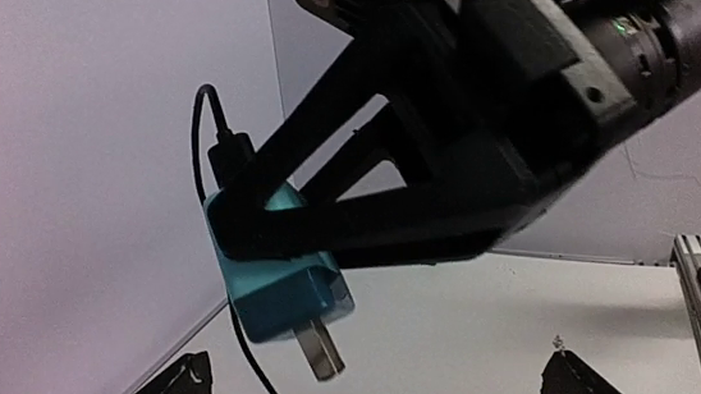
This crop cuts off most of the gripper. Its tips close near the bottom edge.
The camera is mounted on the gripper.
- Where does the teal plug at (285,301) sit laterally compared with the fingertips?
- 2.3 cm to the left
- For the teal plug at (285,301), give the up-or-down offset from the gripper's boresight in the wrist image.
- 0.9 cm up
